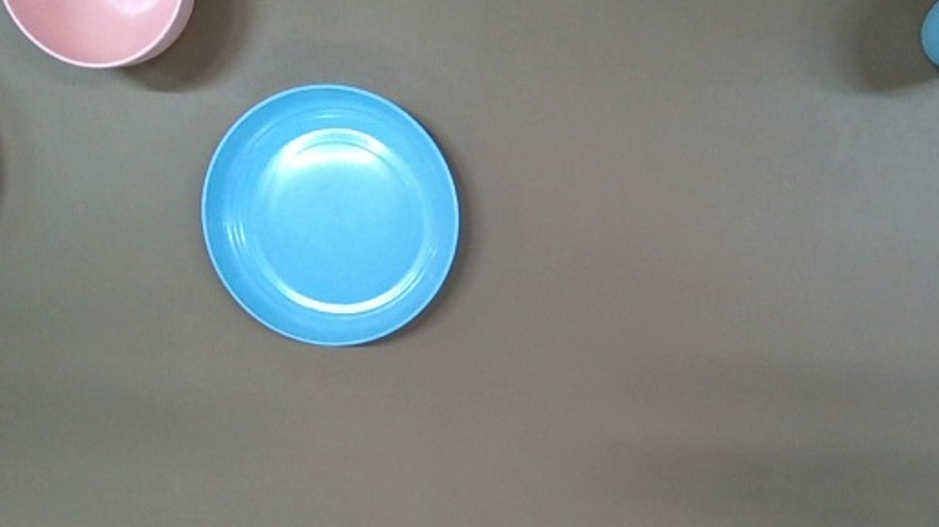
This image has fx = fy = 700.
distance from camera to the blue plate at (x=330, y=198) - 54.6 cm.
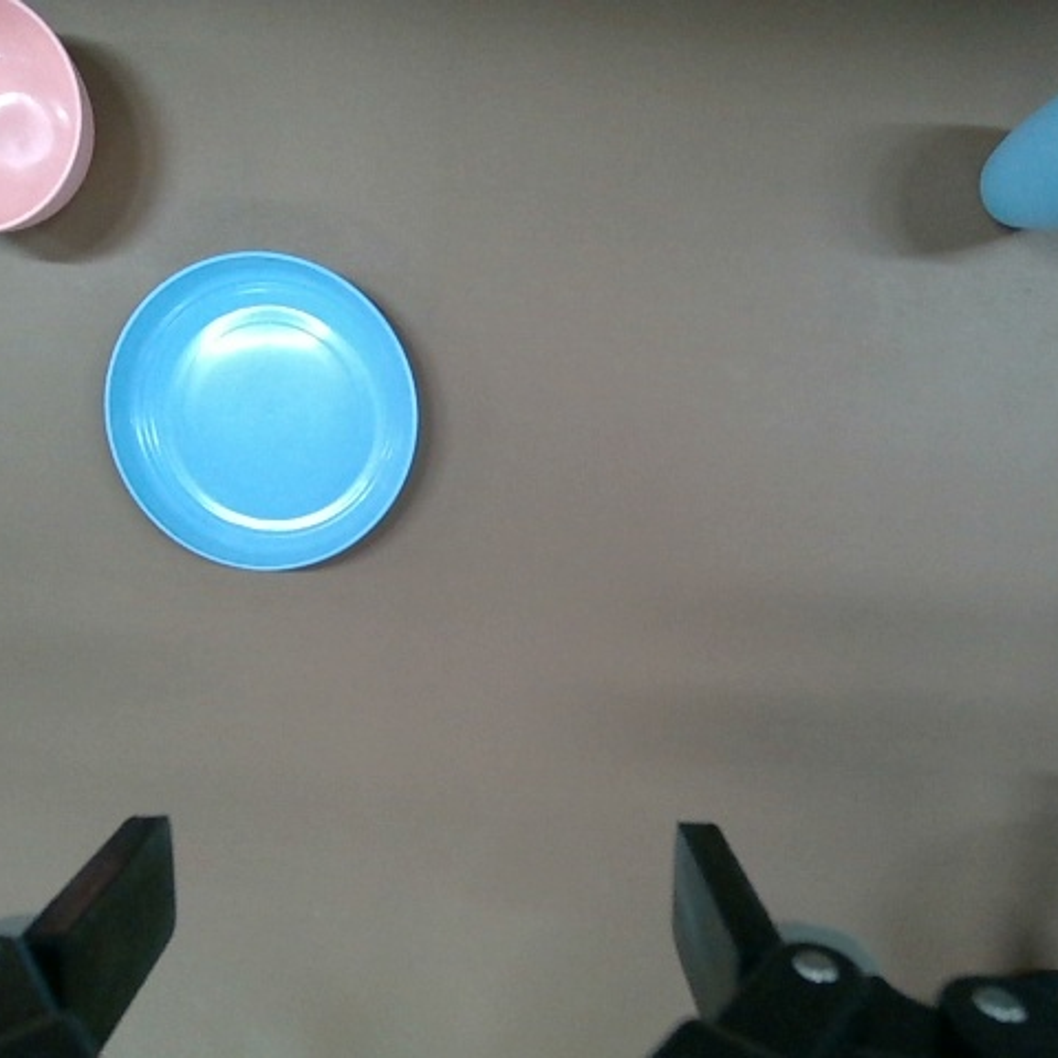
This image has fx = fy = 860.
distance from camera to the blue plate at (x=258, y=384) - 54.4 cm.
